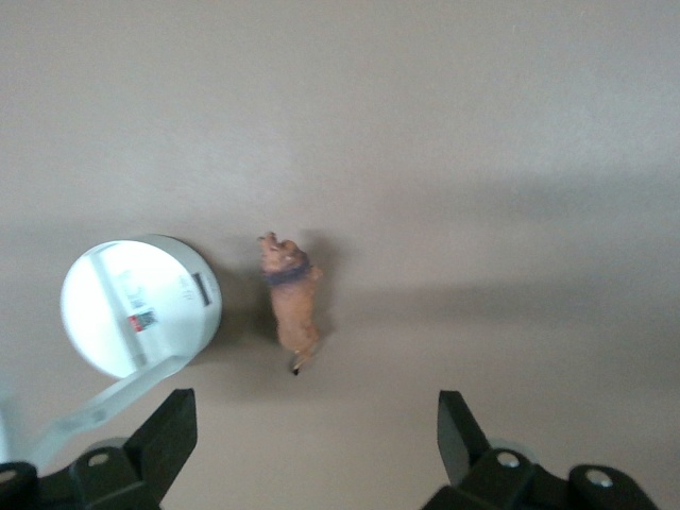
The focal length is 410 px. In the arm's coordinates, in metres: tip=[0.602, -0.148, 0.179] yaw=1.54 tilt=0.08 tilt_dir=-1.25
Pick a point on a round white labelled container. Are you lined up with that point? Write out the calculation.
Round white labelled container: at (137, 308)
Spot straight below the gripper: (347, 308)
Error right in the picture ≈ -0.158 m
Error up in the picture ≈ 0.009 m
Picture right, in the arm's axes = (cos(yaw), sin(yaw)) = (cos(1.54), sin(1.54)) = (0.031, 1.000)
Picture up, in the arm's axes = (-sin(yaw), cos(yaw)) = (-1.000, 0.031)
Move = error right * picture right + error up * picture up = -0.158 * (0.031, 1.000) + 0.009 * (-1.000, 0.031) = (-0.014, -0.158) m
New position = tip + move = (0.602, -0.148) + (-0.014, -0.158) = (0.588, -0.306) m
Distance to move = sqrt((-0.014)^2 + (-0.158)^2) = 0.159 m
Lined up (within 0.02 m)? 0.159 >= 0.02, so no
